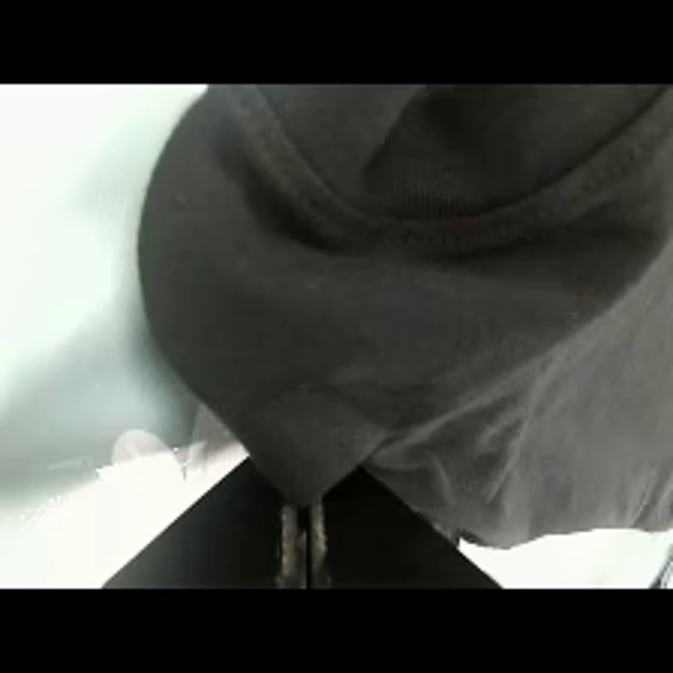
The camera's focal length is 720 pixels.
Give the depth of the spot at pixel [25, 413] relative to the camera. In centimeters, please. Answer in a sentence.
I'd say 12.7 centimeters.
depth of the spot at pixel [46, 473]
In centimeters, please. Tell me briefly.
Maybe 13.5 centimeters.
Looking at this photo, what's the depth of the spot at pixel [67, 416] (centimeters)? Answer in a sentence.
The camera is 13.3 centimeters from the spot at pixel [67, 416].
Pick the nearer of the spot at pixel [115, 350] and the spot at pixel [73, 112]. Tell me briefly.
Looks like the spot at pixel [73, 112].
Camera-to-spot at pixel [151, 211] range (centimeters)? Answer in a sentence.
The depth is 12.3 centimeters.
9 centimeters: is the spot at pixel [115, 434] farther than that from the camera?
Yes.
